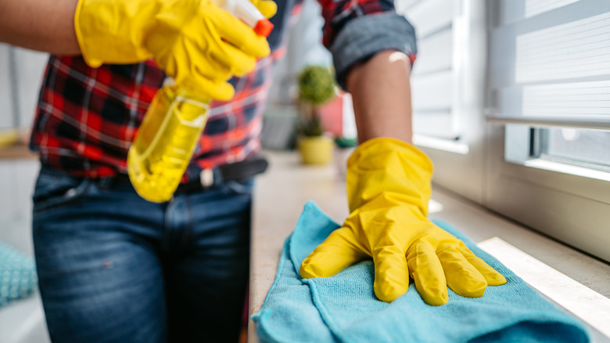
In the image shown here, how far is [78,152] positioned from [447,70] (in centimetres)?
92

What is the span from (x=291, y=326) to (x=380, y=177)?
304 millimetres

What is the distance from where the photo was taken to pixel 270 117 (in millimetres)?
2645

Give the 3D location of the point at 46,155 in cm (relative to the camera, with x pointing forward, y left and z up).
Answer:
(89, 56, 3)

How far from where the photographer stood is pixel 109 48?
0.65 metres

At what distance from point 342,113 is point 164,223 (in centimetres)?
168

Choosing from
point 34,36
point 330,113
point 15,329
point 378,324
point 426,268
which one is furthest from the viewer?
point 330,113

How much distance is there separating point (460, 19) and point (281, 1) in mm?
452

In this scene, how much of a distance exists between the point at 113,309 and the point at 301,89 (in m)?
1.37

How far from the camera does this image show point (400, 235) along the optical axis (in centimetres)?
55

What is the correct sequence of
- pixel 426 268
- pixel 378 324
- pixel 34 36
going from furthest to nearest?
pixel 34 36 > pixel 426 268 > pixel 378 324

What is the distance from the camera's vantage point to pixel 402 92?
730 millimetres

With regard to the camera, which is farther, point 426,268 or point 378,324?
point 426,268

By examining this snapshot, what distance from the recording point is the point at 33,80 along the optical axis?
3.87 metres

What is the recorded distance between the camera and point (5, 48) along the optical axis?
370 cm

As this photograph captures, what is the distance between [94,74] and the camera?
864 millimetres

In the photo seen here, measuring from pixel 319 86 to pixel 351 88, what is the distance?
1180mm

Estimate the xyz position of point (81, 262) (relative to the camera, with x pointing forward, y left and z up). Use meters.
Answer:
(0.85, 0.46, -0.19)

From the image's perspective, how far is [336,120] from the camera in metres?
2.48

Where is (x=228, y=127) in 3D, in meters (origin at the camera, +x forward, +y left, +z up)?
(1.00, 0.18, 0.11)

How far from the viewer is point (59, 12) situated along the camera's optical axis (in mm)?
648

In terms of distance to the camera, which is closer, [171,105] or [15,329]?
[171,105]

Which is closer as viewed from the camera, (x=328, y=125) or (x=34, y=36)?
(x=34, y=36)
